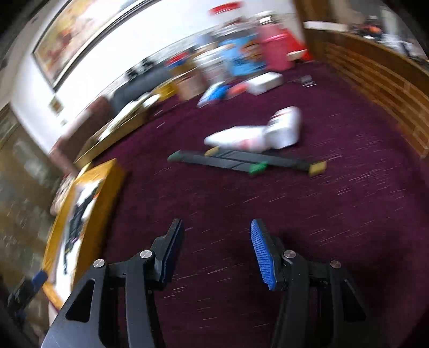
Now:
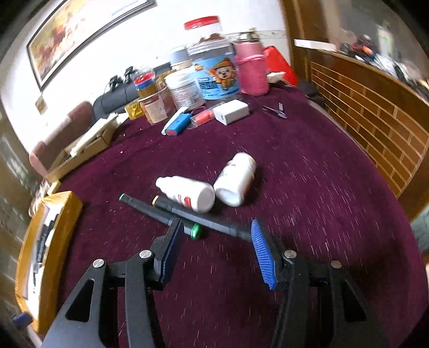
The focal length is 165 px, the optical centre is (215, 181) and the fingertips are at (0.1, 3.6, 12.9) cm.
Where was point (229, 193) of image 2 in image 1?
[280, 136]
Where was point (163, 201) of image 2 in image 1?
[217, 151]
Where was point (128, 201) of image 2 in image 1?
[179, 158]
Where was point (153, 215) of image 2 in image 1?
[210, 163]
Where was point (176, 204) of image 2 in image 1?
[232, 150]
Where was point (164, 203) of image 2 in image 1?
[218, 153]
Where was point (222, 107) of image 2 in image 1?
[257, 78]
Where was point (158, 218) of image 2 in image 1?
[216, 164]
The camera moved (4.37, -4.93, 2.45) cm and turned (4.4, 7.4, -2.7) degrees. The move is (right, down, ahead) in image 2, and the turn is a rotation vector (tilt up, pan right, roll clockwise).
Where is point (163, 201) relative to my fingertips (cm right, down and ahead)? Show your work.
Match in image 1: (217, 151)
Lens distortion: small
Without the rotation = (217, 151) rotated by (-4.4, -7.4, 2.7) degrees = (197, 163)
Parallax in y = 163 - 201 = -38 px
Pixels from centre = 163 - 181 = -18 px
Depth = (focal length * move down - pixels from centre * move ahead) / parallax = (165 * (-4.93) - (-18) * 2.45) / (-38) = (-813.45 - (-44.1)) / (-38) = -769.35 / (-38) = 20.2 cm
Right of the camera ≈ -6.6 cm
Down from the camera ≈ 2.6 cm
From the fingertips = (right, down, depth) - fingertips = (-6.6, 2.6, 20.2) - (0.1, 3.6, 12.9) = (-6.7, -1.0, 7.3) cm
Between the fingers? no
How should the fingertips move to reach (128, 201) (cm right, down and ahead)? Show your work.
Match in image 1: (179, 158)
Lens distortion: too large to triangulate
Estimated depth ≈ 21.5 cm
Right of the camera ≈ -12.7 cm
Down from the camera ≈ 2.9 cm
From the fingertips = (right, down, depth) - fingertips = (-12.7, 2.9, 21.5) - (0.1, 3.6, 12.9) = (-12.8, -0.7, 8.6) cm
Between the fingers? no
